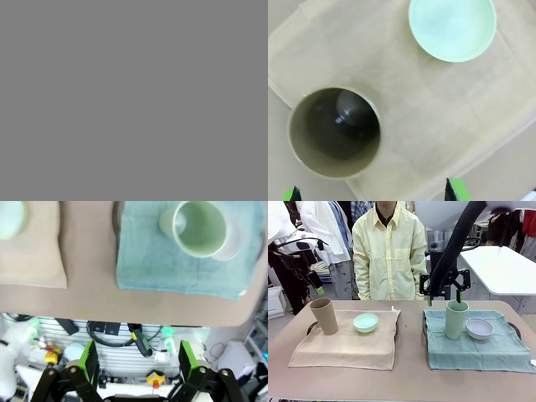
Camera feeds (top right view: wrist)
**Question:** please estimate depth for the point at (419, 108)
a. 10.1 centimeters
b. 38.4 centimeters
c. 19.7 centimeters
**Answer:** b

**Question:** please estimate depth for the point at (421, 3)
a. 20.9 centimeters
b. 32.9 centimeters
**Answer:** b

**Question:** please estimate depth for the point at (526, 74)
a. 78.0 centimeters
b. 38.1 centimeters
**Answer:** b

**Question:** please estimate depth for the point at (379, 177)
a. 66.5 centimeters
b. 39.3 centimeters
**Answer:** b

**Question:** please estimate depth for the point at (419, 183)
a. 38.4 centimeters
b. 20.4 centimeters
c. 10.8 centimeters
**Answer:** a

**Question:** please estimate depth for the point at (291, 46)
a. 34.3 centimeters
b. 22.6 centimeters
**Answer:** a

